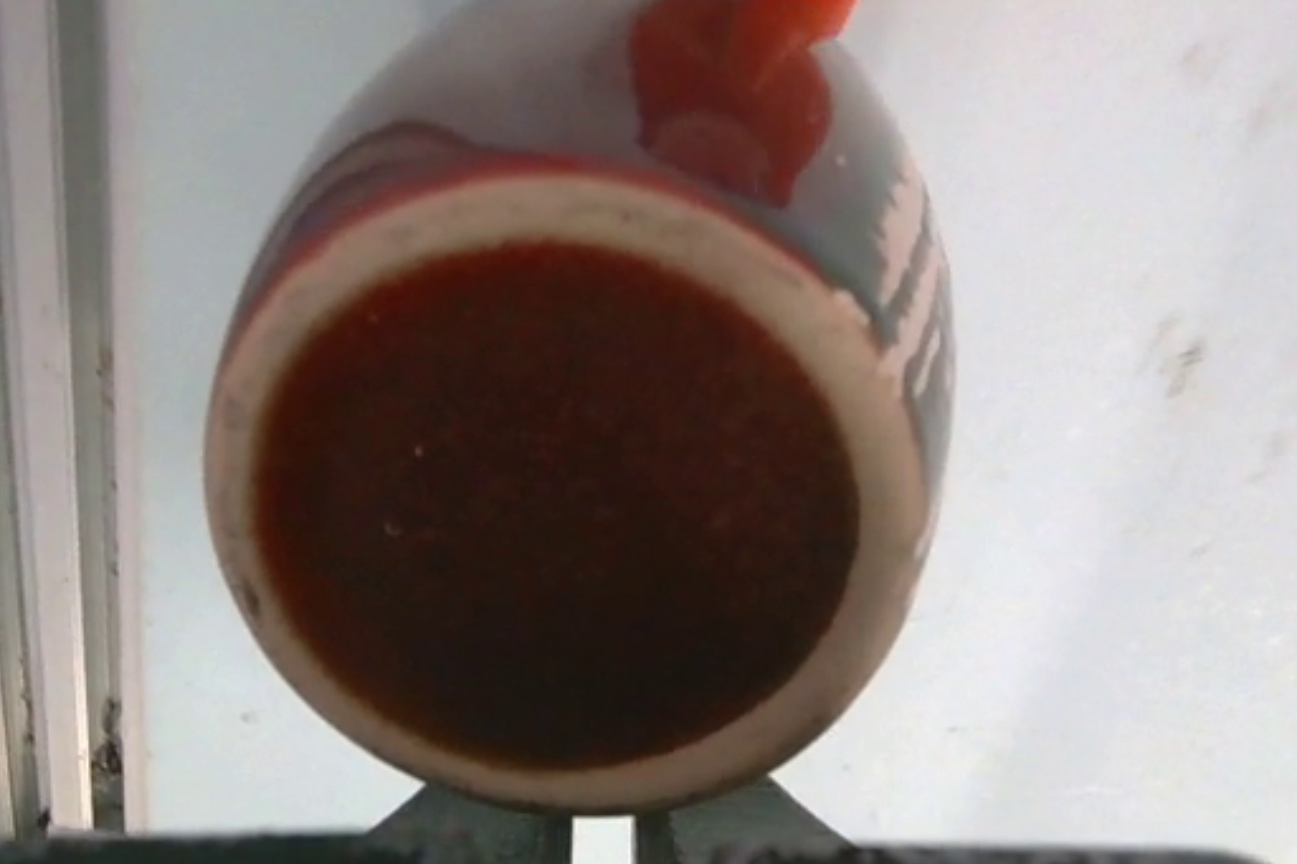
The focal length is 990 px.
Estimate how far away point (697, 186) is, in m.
0.067
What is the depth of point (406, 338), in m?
0.071
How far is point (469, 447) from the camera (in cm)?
7.4
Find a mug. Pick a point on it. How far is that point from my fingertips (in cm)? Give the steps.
Where the fingertips would meet: at (611, 663), depth ~ 14.9 cm
Mug: at (583, 396), depth ~ 7.2 cm
Ahead = object depth - fingertip depth = 7.2 - 14.9 = -7.7 cm
Right of the fingertips ~ -0.1 cm
Down from the fingertips ~ -2.8 cm
Total distance = sqrt(ahead**2 + right**2 + down**2) = sqrt((-7.7)**2 + (-0.1)**2 + (-2.8)**2) = 8.2 cm
